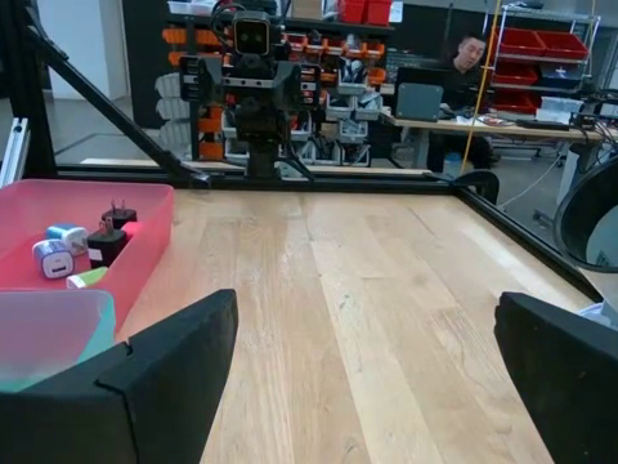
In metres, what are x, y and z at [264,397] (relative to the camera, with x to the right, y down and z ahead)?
(-0.032, 0.119, 0.300)

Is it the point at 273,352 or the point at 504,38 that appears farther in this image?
the point at 504,38

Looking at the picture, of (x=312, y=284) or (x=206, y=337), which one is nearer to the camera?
(x=206, y=337)

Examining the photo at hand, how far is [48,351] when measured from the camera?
307 mm

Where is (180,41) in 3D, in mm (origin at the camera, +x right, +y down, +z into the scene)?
(-745, -1109, 2450)

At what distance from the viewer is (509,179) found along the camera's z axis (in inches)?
140.77

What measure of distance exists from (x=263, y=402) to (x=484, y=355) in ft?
0.635

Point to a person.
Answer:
(465,54)

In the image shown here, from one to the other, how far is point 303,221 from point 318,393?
13.43 inches

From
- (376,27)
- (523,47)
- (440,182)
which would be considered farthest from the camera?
(523,47)

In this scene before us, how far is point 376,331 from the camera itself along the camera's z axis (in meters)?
0.378

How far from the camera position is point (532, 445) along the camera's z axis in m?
0.269

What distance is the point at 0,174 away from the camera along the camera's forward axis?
0.609 meters

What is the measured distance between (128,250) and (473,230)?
1.567 ft

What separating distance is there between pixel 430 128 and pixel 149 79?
2740 millimetres

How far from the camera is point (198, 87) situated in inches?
20.81

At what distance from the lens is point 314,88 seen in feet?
1.860

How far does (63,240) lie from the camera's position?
1.442 feet
